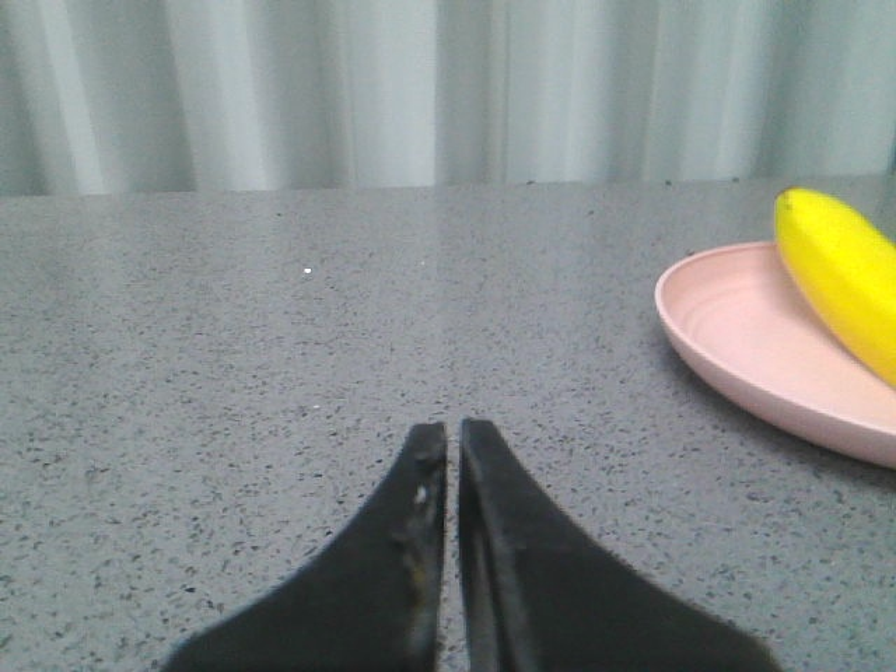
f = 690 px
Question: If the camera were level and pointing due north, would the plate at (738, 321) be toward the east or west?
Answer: East

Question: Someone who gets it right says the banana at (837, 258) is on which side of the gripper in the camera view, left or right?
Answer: Right

